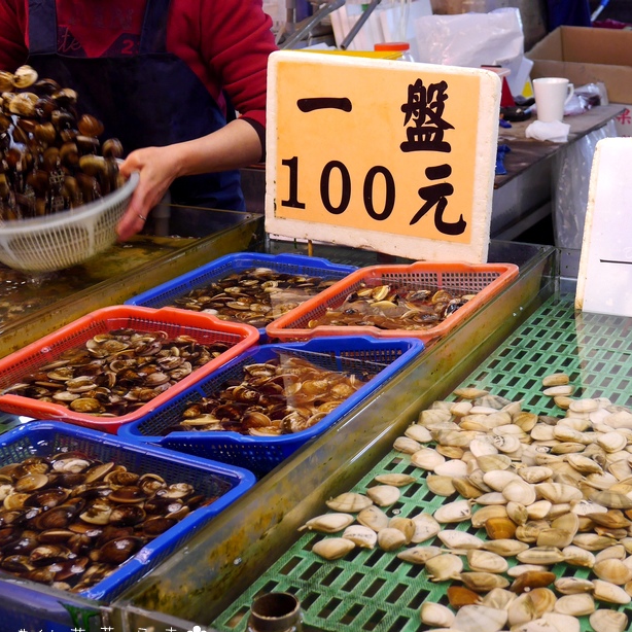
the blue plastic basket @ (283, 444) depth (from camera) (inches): 54.3
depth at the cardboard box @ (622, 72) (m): 3.480
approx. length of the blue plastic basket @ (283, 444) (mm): 324
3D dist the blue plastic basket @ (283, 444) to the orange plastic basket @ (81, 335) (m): 0.414
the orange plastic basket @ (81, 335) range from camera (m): 1.678
